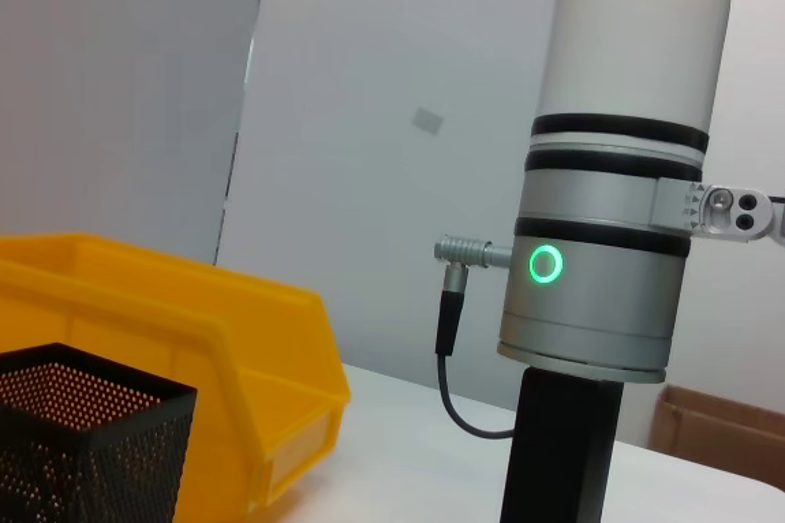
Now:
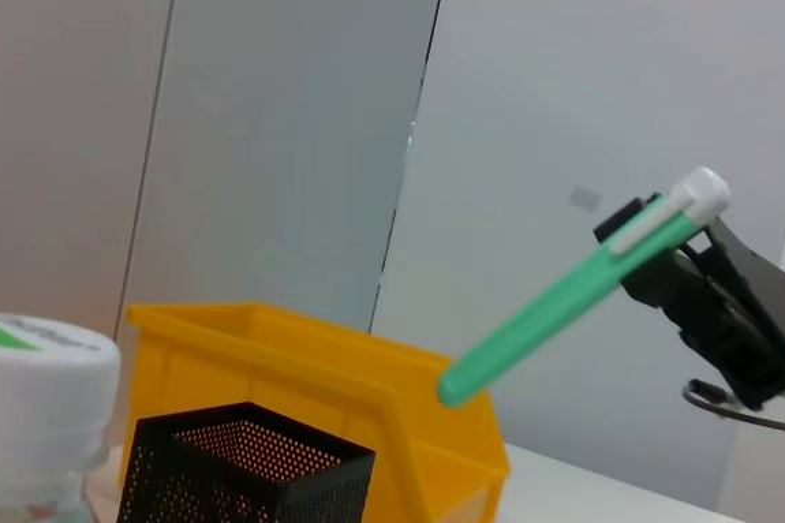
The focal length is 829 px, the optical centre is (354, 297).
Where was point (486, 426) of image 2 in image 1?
[325, 353]
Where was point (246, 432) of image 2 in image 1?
[56, 375]
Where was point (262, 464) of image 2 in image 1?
[76, 409]
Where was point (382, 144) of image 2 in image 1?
[219, 61]
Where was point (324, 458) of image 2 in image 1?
[142, 398]
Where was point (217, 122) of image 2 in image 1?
[24, 32]
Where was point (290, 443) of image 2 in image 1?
[105, 384]
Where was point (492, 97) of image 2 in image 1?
[332, 13]
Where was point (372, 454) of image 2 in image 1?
[193, 391]
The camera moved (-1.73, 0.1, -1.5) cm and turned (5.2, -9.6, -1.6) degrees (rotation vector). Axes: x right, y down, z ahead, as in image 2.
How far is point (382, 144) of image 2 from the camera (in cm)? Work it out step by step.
Match in image 1: (219, 61)
Lens distortion: small
With the camera's turn undone = (219, 61) rotated by (-5.2, 9.6, 1.6) degrees = (366, 141)
Shift in x = 366 - 382 = -16 px
Pixels from centre = 366 - 354 = 12 px
Depth = (focal length × move right - pixels from centre × move ahead) / shift = (829 × (-1.73) - 12 × (-1.5)) / (-16) = (-1434.17 - (-18)) / (-16) = -1416.17 / (-16) = 88.5 cm
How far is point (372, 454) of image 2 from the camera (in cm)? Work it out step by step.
Match in image 1: (193, 391)
Lens distortion: small
With the camera's turn undone = (193, 391) rotated by (-5.2, 9.6, 1.6) degrees = (329, 463)
Shift in x = 329 - 372 = -43 px
Pixels from centre = 329 - 354 = -25 px
Depth = (focal length × move right - pixels from centre × move ahead) / shift = (829 × (-1.73) - (-25) × (-1.5)) / (-43) = (-1434.17 - 37.5) / (-43) = -1471.67 / (-43) = 34.2 cm
